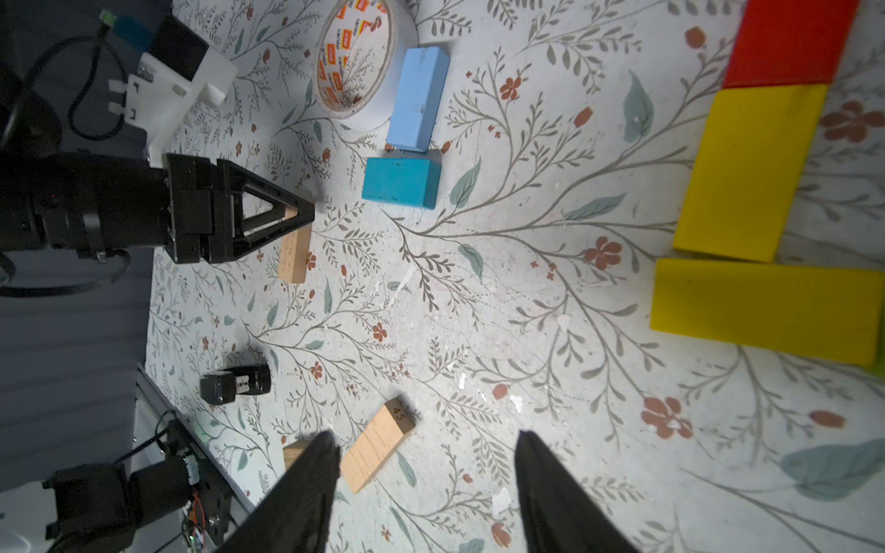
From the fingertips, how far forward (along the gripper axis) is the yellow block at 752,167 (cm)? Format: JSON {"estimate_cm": 6.3}
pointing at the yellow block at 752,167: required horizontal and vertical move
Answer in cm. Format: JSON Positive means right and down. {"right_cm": 12.4, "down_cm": -6.8}
